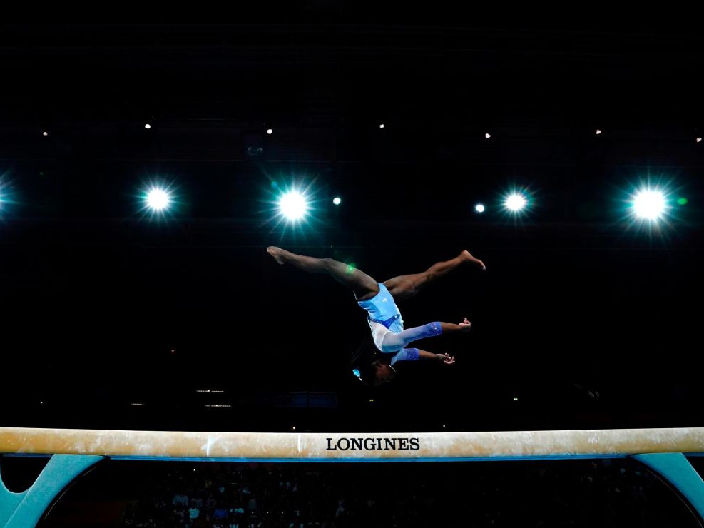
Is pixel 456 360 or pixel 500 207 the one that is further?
pixel 456 360

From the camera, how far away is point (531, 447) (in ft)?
11.1

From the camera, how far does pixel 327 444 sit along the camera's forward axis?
11.0 feet

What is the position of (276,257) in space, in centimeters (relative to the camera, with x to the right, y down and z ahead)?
(-69, -6, 424)

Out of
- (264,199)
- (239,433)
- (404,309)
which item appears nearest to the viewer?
(239,433)

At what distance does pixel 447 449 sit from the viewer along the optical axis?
11.0ft

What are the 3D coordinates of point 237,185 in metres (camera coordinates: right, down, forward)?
(-1.90, -1.30, 7.75)

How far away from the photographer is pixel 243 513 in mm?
9261

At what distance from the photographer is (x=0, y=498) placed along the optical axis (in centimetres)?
323

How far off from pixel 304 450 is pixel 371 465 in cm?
810

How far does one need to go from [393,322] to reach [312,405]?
26.6 feet

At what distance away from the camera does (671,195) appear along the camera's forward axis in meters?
7.71

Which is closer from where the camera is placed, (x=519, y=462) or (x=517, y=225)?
(x=517, y=225)

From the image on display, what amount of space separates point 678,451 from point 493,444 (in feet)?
4.40

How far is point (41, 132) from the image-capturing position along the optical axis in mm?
7484

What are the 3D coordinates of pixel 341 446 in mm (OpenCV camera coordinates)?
(-76, 1326, 3348)

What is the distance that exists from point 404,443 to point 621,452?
1598 mm

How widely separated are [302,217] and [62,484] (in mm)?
5610

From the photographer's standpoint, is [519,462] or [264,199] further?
[519,462]

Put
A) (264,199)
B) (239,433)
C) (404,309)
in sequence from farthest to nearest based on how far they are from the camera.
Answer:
(404,309), (264,199), (239,433)

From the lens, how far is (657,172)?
7.86m

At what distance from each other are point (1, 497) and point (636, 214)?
9.32 meters

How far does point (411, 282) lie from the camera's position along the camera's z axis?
493 cm
